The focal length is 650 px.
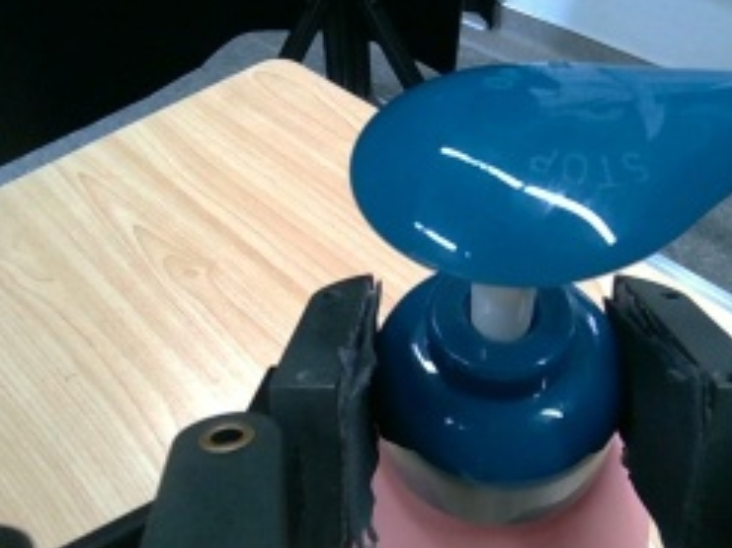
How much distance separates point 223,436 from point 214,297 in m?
0.334

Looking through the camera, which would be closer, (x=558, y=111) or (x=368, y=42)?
(x=558, y=111)

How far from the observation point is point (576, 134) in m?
0.064

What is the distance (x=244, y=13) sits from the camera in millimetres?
1396

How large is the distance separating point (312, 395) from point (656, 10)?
166.4 cm

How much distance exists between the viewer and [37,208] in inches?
18.15

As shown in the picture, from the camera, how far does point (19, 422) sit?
350 mm

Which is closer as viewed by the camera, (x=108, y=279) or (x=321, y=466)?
(x=321, y=466)

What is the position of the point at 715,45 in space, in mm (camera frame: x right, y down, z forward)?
(792, -519, 1387)

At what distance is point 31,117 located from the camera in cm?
112.0

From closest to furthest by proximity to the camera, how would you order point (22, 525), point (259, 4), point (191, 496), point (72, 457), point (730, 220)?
point (191, 496)
point (22, 525)
point (72, 457)
point (730, 220)
point (259, 4)

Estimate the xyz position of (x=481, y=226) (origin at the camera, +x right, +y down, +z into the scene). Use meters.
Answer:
(0.012, -0.005, 0.064)

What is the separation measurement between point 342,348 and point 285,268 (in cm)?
33.1

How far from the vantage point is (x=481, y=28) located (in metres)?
1.847

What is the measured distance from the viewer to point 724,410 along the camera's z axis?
0.069 m

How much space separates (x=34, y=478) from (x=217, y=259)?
0.515 ft

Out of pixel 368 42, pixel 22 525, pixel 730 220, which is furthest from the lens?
pixel 368 42

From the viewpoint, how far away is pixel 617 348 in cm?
9.2

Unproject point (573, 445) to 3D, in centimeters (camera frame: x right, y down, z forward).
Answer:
(2.8, 2.3, 8.4)

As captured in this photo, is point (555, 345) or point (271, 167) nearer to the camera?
point (555, 345)

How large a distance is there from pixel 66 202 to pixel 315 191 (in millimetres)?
168

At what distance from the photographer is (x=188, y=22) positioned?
1256 mm

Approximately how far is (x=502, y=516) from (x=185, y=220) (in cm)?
38.6
